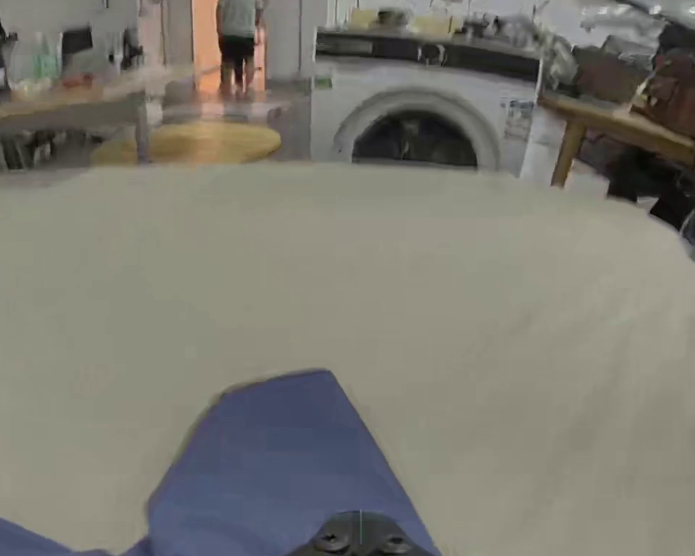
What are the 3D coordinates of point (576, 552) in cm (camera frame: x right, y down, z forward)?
(14.3, 16.5, 19.0)

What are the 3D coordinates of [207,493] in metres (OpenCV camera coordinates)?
(-0.082, 0.121, 0.206)

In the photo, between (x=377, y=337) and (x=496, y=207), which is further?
(x=496, y=207)

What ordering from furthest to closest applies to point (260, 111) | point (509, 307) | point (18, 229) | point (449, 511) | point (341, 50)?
point (260, 111) > point (341, 50) > point (18, 229) > point (509, 307) > point (449, 511)

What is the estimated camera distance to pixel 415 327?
375 millimetres

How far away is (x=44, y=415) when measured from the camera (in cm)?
26.0

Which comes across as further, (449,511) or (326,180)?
(326,180)

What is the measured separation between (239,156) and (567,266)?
1.203 m

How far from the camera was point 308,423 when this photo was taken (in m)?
0.248

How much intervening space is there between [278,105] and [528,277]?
4.486 m

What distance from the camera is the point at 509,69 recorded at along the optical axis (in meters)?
0.930

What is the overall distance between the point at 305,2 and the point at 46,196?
557.4cm

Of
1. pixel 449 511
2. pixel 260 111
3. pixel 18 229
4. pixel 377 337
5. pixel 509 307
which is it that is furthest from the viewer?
pixel 260 111

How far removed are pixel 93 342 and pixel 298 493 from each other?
0.827 feet

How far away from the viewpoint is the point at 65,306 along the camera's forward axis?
15.04 inches

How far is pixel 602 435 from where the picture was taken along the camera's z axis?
0.268 m

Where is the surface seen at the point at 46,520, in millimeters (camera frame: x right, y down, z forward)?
(-197, 147, 188)

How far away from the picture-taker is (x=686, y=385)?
0.317 m

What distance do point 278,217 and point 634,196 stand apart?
1752 millimetres

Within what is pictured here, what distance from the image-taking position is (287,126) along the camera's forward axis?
3606mm

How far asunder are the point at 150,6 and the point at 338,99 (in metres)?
5.550

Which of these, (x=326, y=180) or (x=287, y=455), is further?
(x=326, y=180)

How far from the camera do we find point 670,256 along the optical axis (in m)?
0.583
